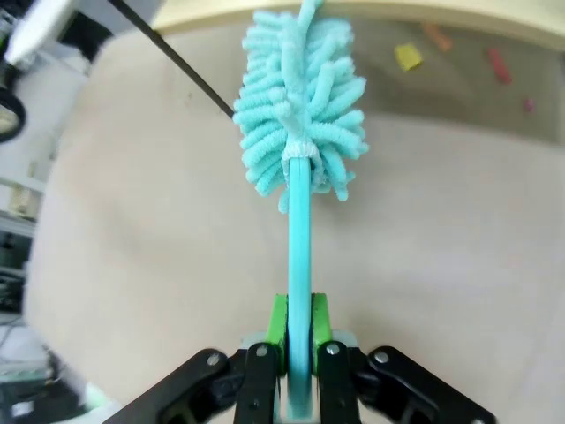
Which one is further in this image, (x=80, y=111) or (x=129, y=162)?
(x=80, y=111)

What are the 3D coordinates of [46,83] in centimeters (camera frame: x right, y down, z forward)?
(-233.9, -135.0, 234.0)

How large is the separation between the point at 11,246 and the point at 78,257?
1.95 metres

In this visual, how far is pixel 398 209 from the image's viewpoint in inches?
10.94

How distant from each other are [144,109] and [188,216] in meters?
0.20

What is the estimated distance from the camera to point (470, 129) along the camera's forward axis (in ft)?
0.88

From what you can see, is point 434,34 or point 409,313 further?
point 434,34

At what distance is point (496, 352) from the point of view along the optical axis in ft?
0.72

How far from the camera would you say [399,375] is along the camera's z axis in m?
0.09

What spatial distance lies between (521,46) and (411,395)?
1.299ft

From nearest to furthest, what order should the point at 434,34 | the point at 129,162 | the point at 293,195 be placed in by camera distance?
the point at 293,195 → the point at 434,34 → the point at 129,162

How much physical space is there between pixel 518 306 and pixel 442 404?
0.22 metres

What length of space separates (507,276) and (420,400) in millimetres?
221

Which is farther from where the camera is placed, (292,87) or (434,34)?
(434,34)

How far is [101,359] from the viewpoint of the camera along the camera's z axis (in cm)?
36.1

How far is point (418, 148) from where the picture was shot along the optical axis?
28.2 cm

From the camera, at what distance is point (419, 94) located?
0.29m

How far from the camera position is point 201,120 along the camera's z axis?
378 millimetres

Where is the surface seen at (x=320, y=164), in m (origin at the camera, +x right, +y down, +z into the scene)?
(0.018, -0.025, 0.147)

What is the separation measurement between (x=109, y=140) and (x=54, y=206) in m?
0.17

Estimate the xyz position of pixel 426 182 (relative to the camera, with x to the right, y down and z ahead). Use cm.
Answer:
(13.5, -3.4, 27.4)

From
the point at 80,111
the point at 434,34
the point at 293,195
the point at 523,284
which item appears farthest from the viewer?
the point at 80,111

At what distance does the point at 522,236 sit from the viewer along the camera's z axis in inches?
9.12
